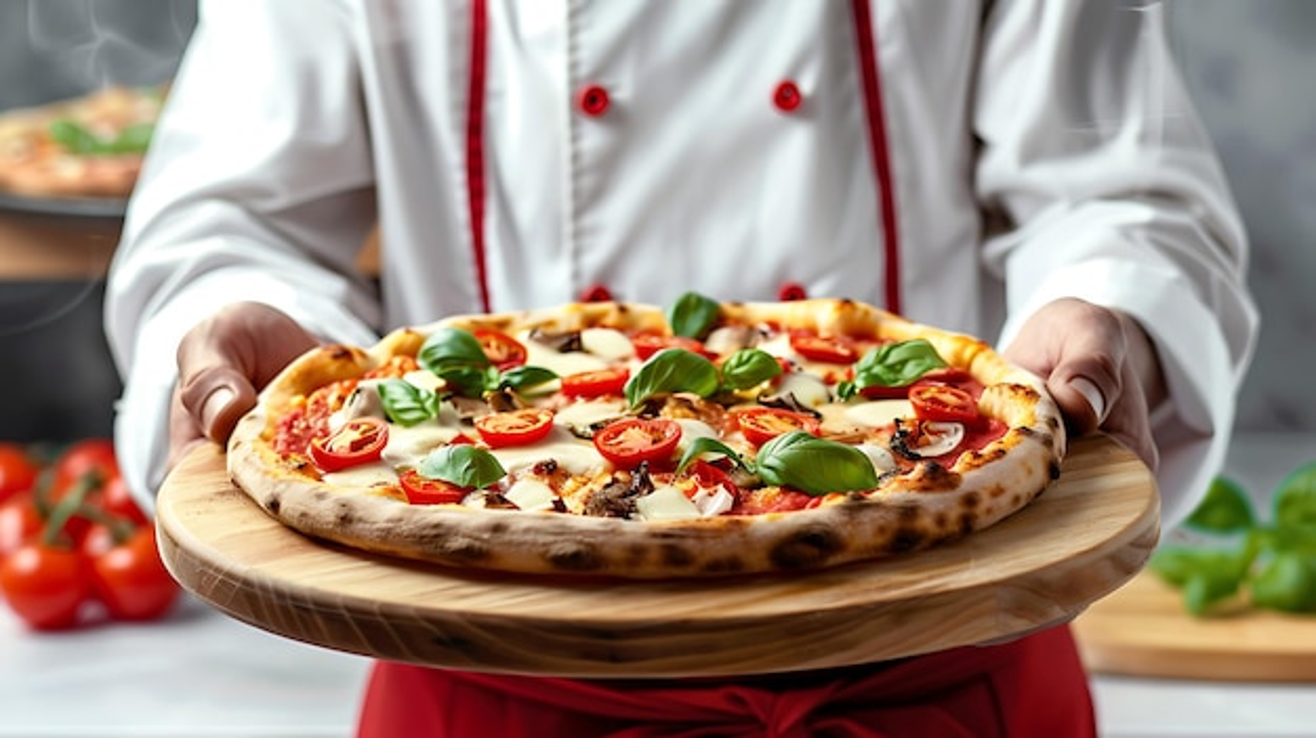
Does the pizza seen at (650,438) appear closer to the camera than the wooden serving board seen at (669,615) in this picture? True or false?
False.
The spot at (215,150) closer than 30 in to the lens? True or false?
False.
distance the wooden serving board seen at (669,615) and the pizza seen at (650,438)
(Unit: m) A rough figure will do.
About 0.14 m.
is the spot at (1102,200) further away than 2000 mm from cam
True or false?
False.
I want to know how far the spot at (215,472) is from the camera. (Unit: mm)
About 973 mm.
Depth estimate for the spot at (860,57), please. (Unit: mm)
About 1165 mm.
